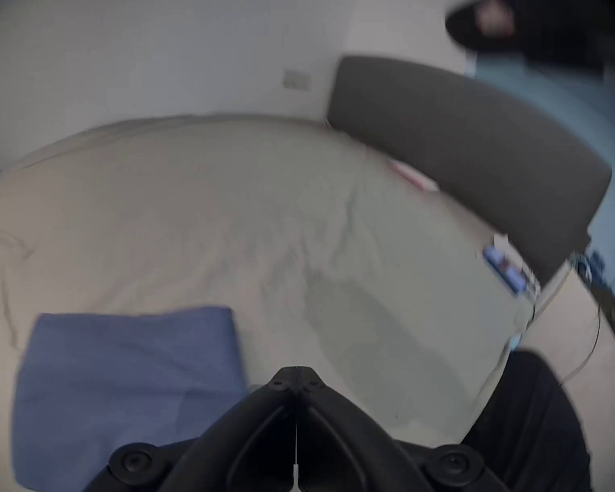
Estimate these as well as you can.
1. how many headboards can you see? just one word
one
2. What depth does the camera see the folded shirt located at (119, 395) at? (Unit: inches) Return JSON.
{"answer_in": 4.7}
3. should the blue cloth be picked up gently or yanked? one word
gently
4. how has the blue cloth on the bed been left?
neatly folded
